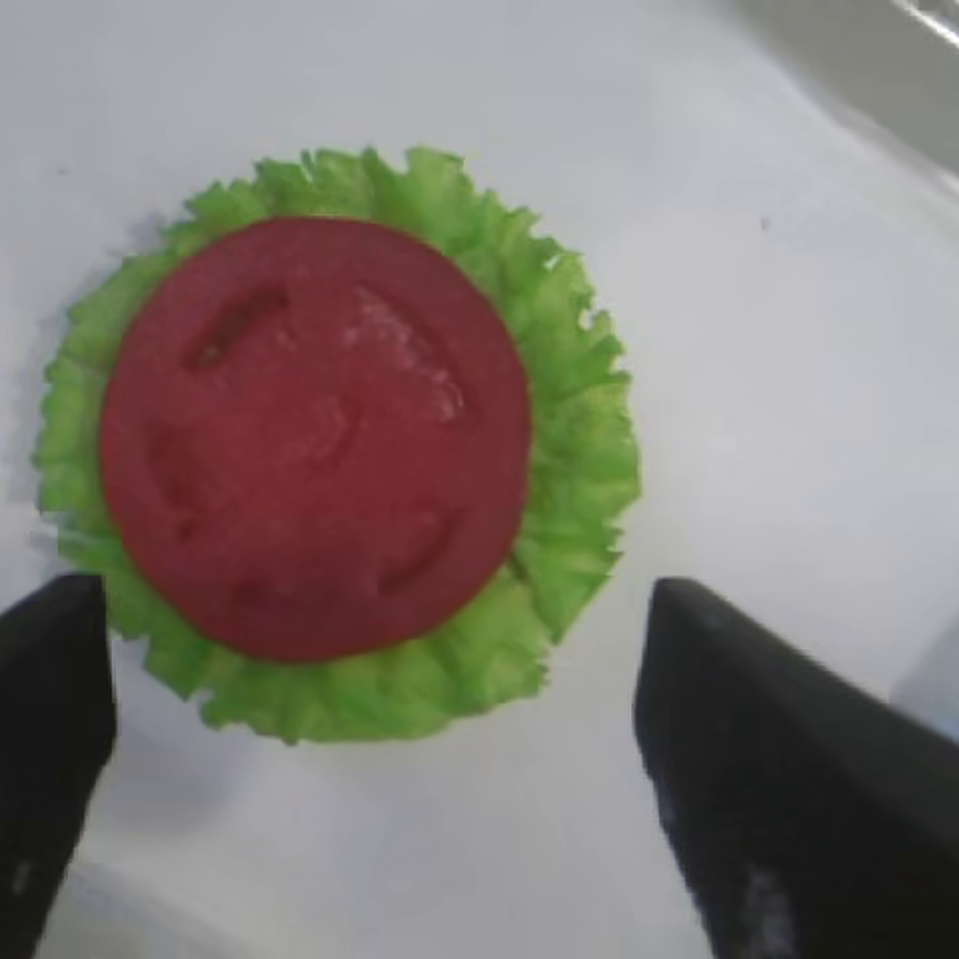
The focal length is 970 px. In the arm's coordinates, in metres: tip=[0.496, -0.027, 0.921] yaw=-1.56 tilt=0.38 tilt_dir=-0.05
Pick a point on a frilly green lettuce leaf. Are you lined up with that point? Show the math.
Frilly green lettuce leaf: pixel (482, 660)
Going straight down, the gripper lands at: (370, 584)
Error right in the picture ≈ 0.022 m
Error up in the picture ≈ -0.016 m
Picture right, in the arm's axes = (cos(yaw), sin(yaw)) = (cos(-1.56), sin(-1.56)) = (0.011, -1.000)
Picture up, in the arm's axes = (-sin(yaw), cos(yaw)) = (1.000, 0.011)
Move = error right × picture right + error up × picture up = 0.022 × (0.011, -1.000) + (-0.016) × (1.000, 0.011) = (-0.016, -0.022) m
Target = tip + move = (0.496, -0.027) + (-0.016, -0.022) = (0.480, -0.049) m
Length of the move = √((-0.016)² + (-0.022)²) = 0.027 m
Lined up (within 0.02 m)? 0.027 ≥ 0.02, so no
